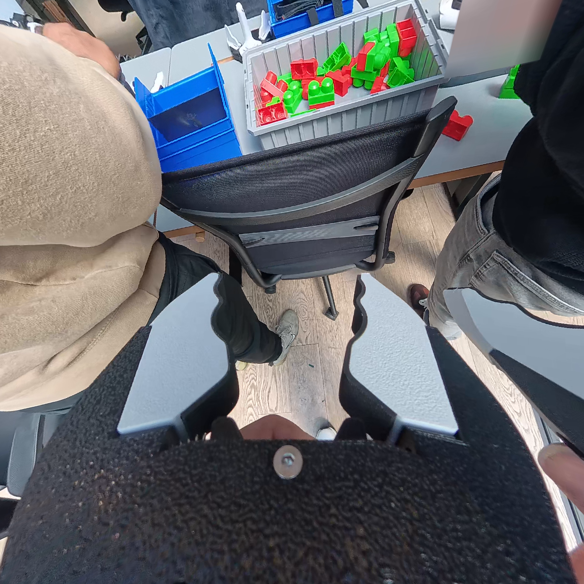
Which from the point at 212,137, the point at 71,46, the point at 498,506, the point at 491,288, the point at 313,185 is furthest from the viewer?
the point at 212,137

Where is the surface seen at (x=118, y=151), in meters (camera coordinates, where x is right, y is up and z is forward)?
(-0.134, 0.109, 0.189)

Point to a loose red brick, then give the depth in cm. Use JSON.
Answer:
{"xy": [456, 124], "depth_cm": 51.1}

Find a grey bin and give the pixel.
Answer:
(347, 126)

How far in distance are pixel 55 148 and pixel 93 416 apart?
189mm

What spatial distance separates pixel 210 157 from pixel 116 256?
430mm

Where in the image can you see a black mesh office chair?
(300,189)

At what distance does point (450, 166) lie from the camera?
20.45 inches

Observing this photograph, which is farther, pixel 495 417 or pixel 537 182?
pixel 537 182

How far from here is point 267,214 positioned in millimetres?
382

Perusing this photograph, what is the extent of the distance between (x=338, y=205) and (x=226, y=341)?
0.362m

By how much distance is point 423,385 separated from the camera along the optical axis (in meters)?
0.068

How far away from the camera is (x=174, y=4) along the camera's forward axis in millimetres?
909

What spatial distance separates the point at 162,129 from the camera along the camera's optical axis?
640 mm

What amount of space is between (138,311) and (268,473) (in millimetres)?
328

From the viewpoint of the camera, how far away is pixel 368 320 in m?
0.092

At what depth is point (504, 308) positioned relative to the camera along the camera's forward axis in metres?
0.115

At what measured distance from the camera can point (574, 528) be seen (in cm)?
83.6

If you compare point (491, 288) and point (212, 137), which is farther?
point (212, 137)

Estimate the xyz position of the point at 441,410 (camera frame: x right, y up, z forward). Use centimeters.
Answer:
(3.8, -3.0, 6.2)
